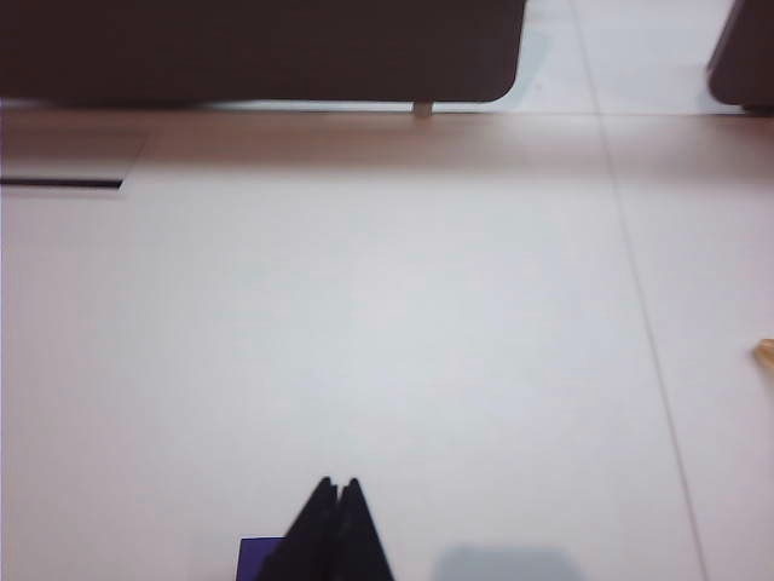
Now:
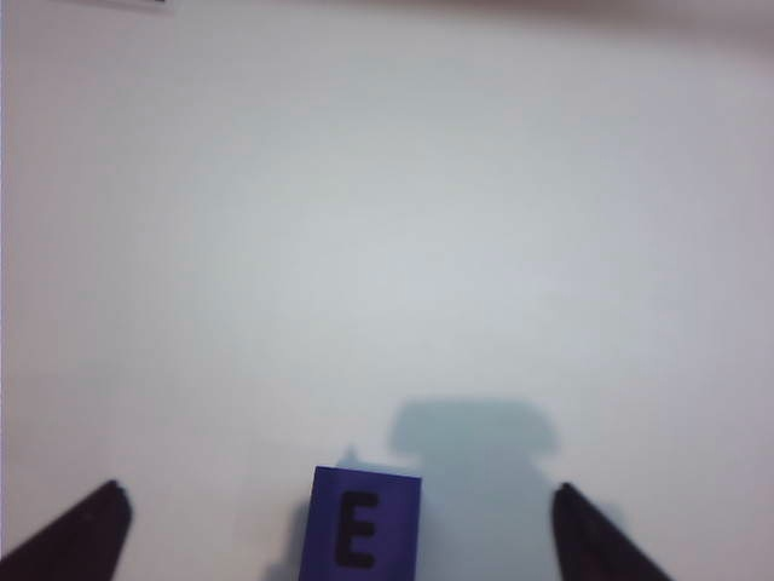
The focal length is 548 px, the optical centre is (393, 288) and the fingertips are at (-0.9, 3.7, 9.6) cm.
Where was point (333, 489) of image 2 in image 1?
[252, 555]
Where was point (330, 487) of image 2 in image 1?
[250, 553]
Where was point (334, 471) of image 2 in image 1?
[253, 540]
